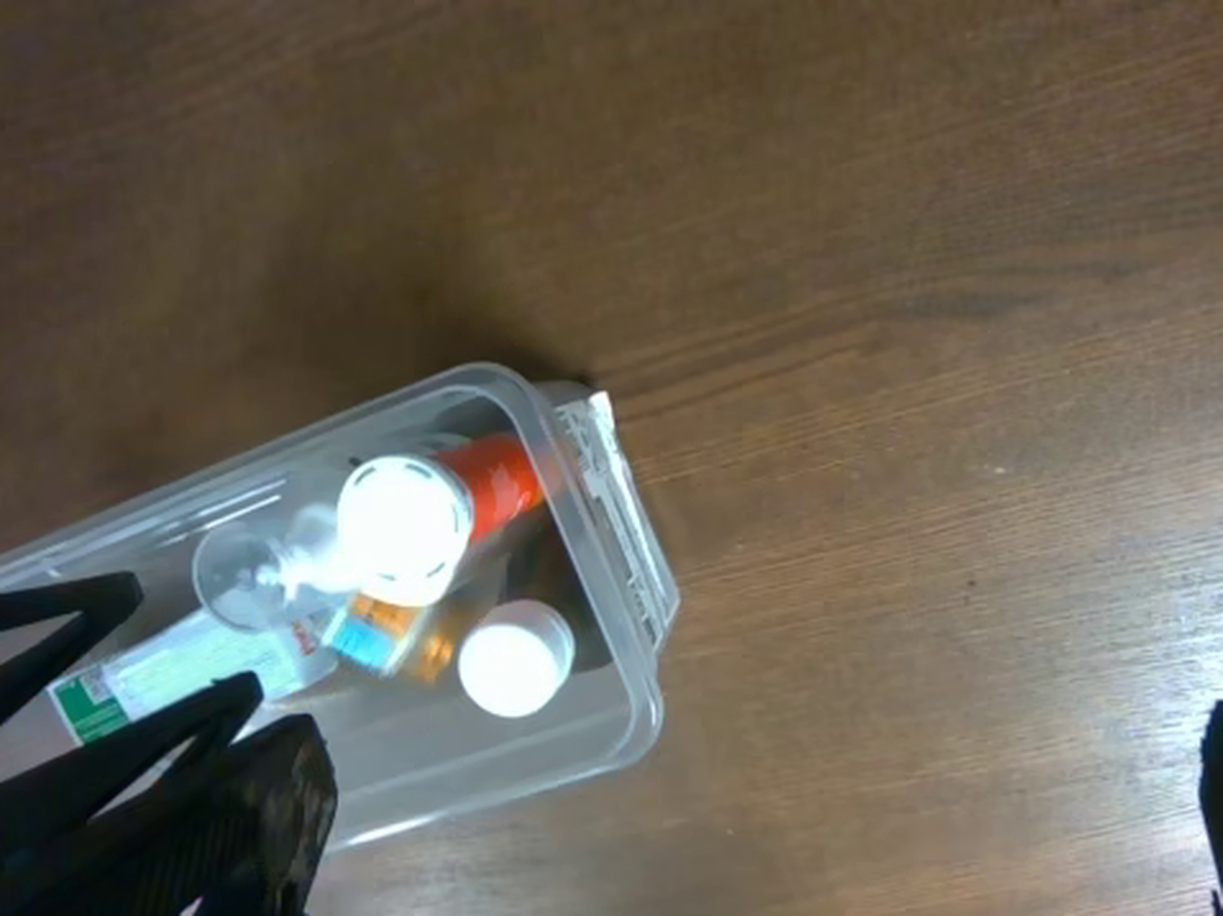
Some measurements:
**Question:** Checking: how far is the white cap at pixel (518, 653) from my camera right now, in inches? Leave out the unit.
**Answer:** 9.4

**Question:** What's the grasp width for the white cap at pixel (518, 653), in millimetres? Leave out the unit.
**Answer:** 34

